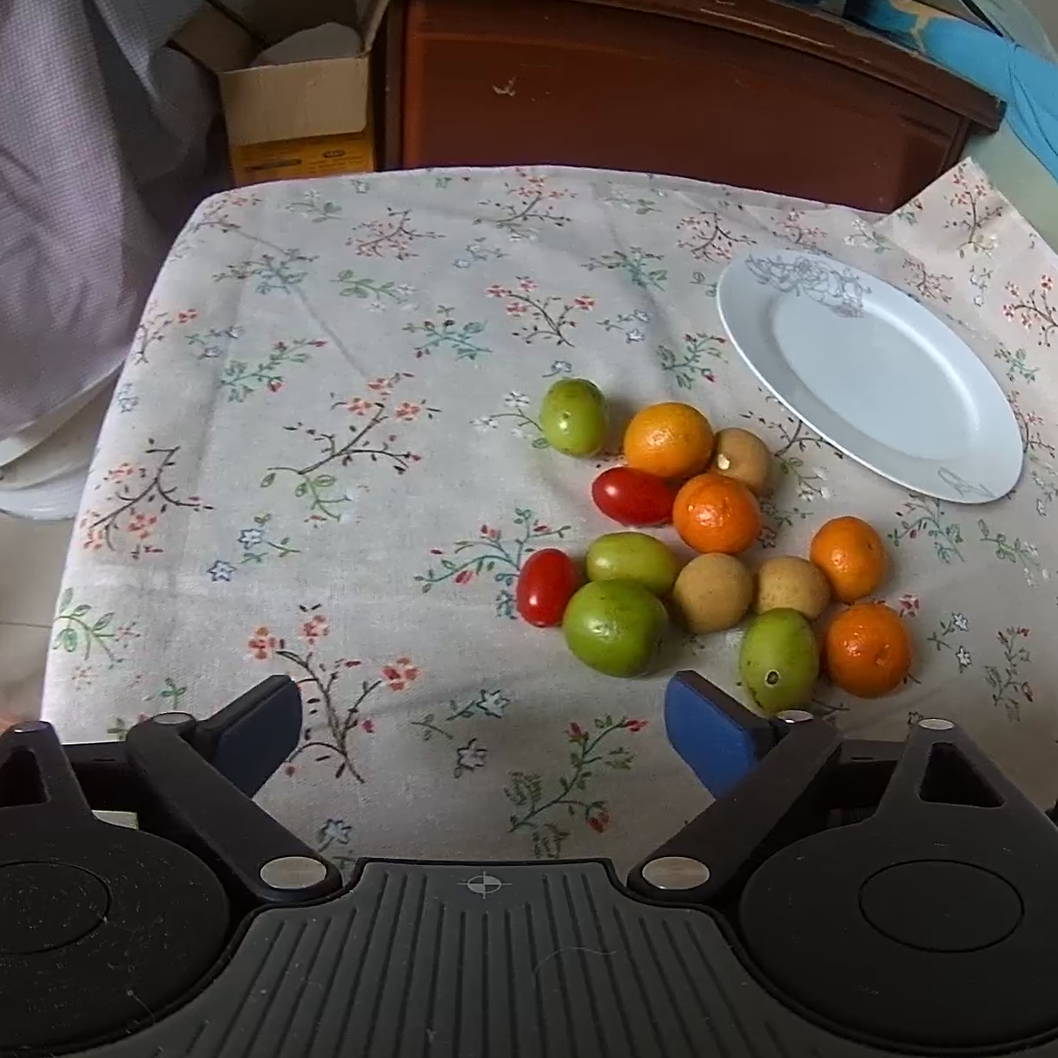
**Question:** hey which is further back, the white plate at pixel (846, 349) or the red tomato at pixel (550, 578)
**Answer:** Probably the white plate.

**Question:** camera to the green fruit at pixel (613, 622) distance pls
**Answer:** Close to 0.186 m.

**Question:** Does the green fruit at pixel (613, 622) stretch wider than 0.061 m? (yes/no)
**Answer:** No.

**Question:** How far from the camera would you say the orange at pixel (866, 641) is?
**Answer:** Roughly 0.188 m.

